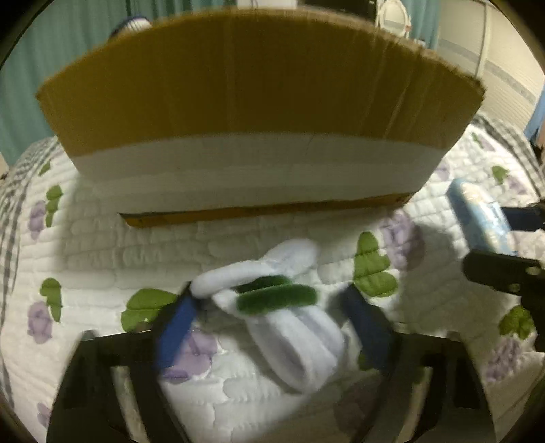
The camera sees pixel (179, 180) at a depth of 3.3 in.
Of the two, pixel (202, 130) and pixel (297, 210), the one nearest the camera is pixel (202, 130).
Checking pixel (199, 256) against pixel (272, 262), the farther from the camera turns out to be pixel (199, 256).
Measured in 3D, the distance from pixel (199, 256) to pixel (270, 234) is 1.8 in.
